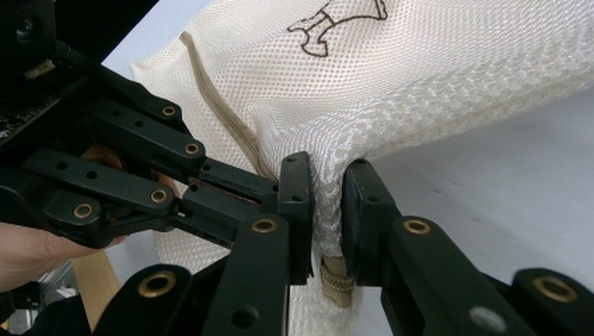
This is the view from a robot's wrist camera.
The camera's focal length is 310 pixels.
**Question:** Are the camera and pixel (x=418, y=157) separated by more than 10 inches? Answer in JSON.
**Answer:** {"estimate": false}

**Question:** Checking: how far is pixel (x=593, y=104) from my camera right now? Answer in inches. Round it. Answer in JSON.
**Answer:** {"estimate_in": 6}

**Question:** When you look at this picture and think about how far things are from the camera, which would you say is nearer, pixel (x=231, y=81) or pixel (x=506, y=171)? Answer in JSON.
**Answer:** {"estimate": "pixel (x=506, y=171)"}

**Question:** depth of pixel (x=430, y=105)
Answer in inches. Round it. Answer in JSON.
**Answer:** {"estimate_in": 4}

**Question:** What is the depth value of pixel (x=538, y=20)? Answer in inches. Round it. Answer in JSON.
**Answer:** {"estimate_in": 6}

